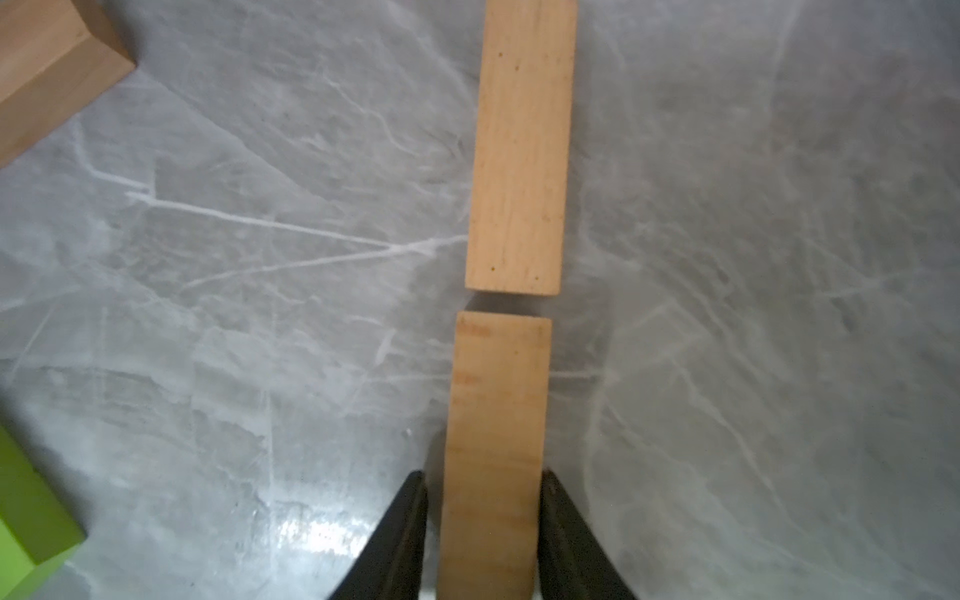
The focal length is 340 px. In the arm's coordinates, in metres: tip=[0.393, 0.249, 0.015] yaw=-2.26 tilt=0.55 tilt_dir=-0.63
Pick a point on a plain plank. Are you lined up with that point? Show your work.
Plain plank: pixel (494, 415)
Where the gripper would land: (479, 490)
Error right in the picture ≈ 0.004 m
Error up in the picture ≈ 0.022 m
Picture right, in the arm's axes = (cos(yaw), sin(yaw)) = (cos(-2.26), sin(-2.26)) = (-0.636, -0.772)
Picture up, in the arm's axes = (-sin(yaw), cos(yaw)) = (0.772, -0.636)
Move = error right × picture right + error up × picture up = 0.004 × (-0.636, -0.772) + 0.022 × (0.772, -0.636) = (0.014, -0.017) m
Goal = tip + move = (0.393, 0.249) + (0.014, -0.017) = (0.407, 0.232) m
Length of the move = √(0.014² + (-0.017)²) = 0.022 m
Lined up (within 0.02 m)? 0.022 ≥ 0.02, so no
